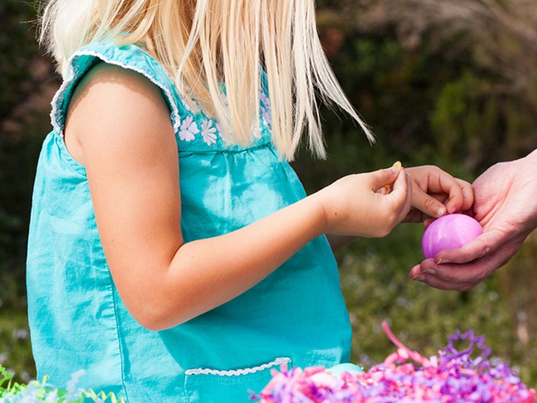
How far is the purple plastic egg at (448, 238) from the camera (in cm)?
142.8
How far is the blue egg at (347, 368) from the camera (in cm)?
120.9
